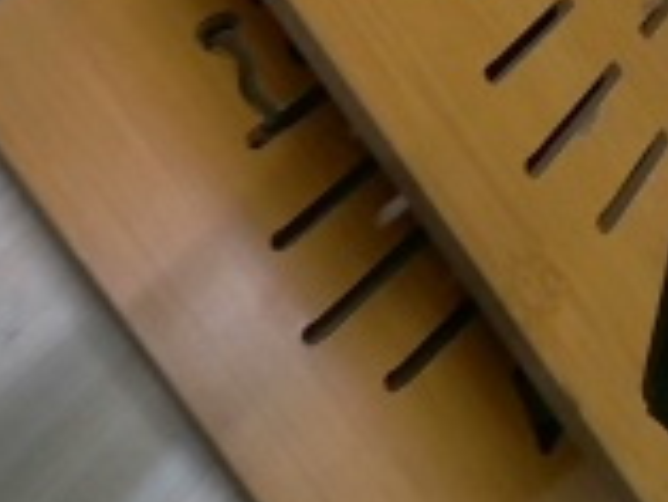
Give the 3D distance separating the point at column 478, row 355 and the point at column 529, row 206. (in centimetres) Roughly 3.2 centimetres in a straight line.
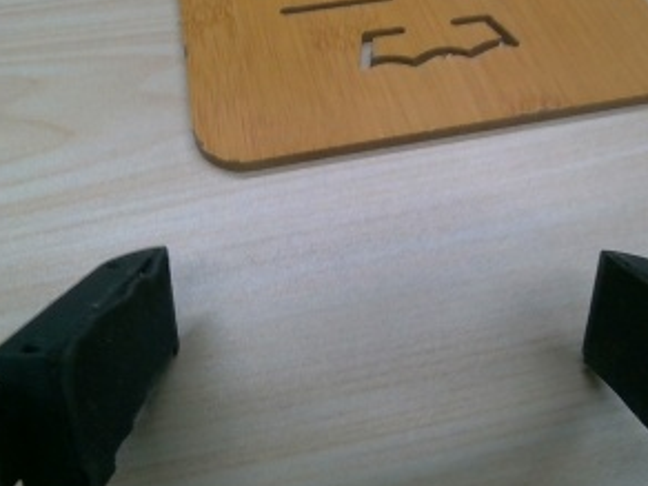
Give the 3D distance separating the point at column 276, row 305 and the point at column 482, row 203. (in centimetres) Roughly 5.6 centimetres in a straight line.
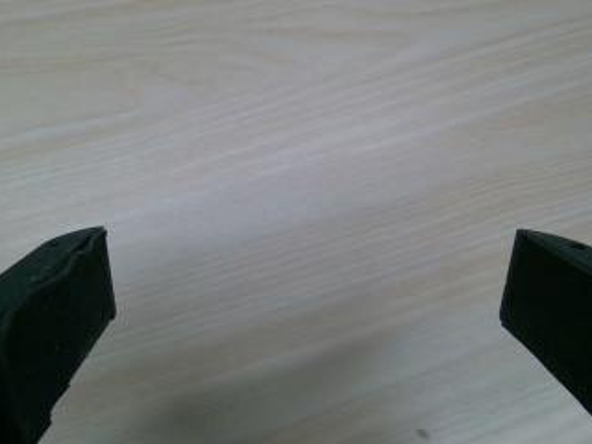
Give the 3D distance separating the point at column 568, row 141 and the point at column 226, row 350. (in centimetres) Roughly 16.5 centimetres in a straight line.
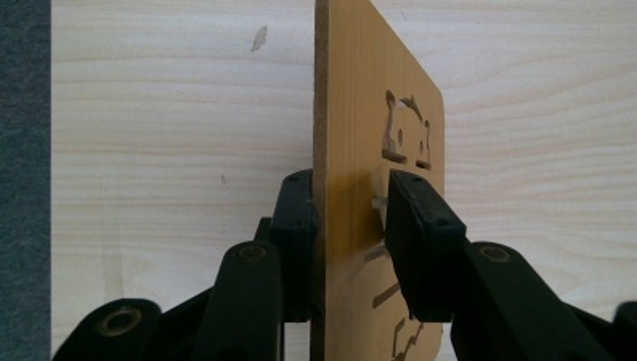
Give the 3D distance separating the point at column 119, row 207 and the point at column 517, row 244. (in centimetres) Roughly 22.7 centimetres in a straight line.
